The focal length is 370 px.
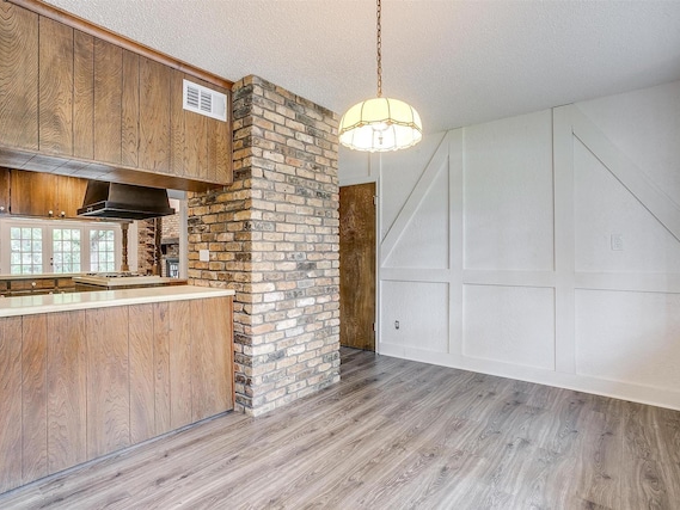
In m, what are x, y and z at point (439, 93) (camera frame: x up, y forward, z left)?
(1.30, 3.04, -0.79)

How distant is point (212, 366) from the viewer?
264 cm

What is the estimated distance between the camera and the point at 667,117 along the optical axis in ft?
9.65

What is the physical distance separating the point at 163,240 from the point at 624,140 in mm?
6387

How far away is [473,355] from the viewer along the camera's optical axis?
3778mm

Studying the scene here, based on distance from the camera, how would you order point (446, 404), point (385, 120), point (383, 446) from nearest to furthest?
1. point (385, 120)
2. point (383, 446)
3. point (446, 404)

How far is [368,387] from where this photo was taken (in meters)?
3.29

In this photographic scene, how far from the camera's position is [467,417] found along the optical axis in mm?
2718

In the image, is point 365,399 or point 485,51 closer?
point 485,51

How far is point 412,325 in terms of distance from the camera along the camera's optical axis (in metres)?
4.17

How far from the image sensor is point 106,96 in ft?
7.07

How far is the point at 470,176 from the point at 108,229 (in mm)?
6614

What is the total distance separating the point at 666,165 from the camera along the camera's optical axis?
2936 millimetres

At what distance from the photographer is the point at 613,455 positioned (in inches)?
87.6

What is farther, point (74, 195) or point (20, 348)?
point (74, 195)

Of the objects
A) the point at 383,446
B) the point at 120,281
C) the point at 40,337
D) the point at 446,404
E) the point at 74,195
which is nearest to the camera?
the point at 40,337

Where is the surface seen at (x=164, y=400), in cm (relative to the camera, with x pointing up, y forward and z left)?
(-93, 236, 113)

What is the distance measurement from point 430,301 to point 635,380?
5.76ft

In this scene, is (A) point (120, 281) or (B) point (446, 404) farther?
(A) point (120, 281)

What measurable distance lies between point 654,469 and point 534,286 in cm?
163

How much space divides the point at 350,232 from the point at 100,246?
205 inches

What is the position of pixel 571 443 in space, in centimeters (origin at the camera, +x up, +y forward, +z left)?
(-116, 236, -142)

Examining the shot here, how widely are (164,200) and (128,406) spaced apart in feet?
9.19
